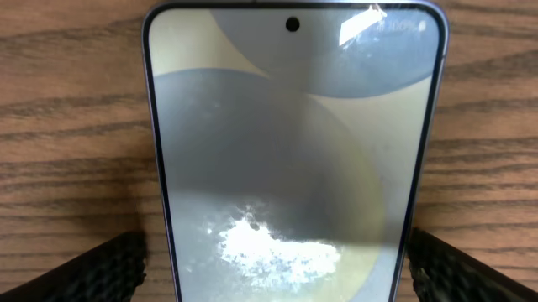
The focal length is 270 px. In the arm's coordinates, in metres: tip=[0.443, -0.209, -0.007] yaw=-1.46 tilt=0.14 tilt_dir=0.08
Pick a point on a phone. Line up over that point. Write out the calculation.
Phone: pixel (294, 84)
Where the gripper would land: (266, 247)
Error right in the picture ≈ 0.006 m
Error up in the picture ≈ 0.057 m
Picture right, in the arm's axes = (cos(yaw), sin(yaw)) = (cos(-1.46), sin(-1.46)) = (0.111, -0.994)
Picture up, in the arm's axes = (-sin(yaw), cos(yaw)) = (0.994, 0.111)
Move = error right * picture right + error up * picture up = 0.006 * (0.111, -0.994) + 0.057 * (0.994, 0.111) = (0.057, 0.000) m
Goal = tip + move = (0.443, -0.209) + (0.057, 0.000) = (0.500, -0.209) m
Distance to move = sqrt(0.057^2 + 0.000^2) = 0.057 m
Lined up before the move (within 0.02 m)? 0.057 >= 0.02, so no
